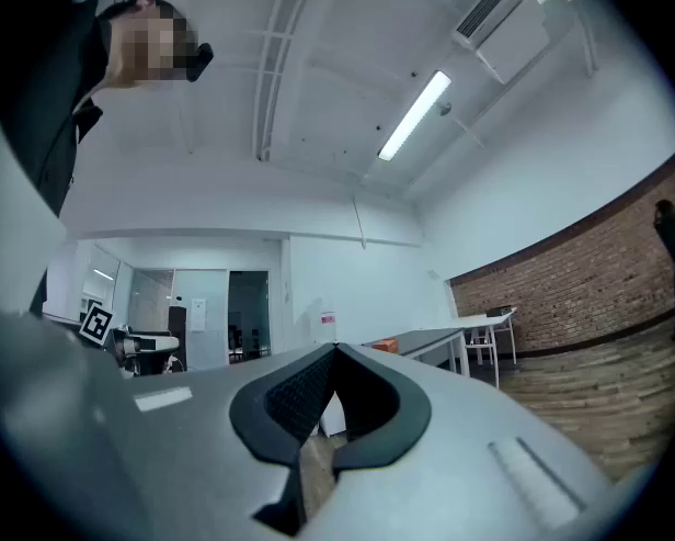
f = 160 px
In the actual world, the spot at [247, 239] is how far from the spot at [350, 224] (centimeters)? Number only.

237.7

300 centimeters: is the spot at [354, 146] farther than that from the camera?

Nope.

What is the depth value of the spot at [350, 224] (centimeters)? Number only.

214.0

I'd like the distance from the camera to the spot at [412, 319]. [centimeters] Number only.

208.4

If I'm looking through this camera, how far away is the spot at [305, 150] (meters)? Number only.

1.979

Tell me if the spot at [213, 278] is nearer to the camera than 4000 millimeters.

Yep.

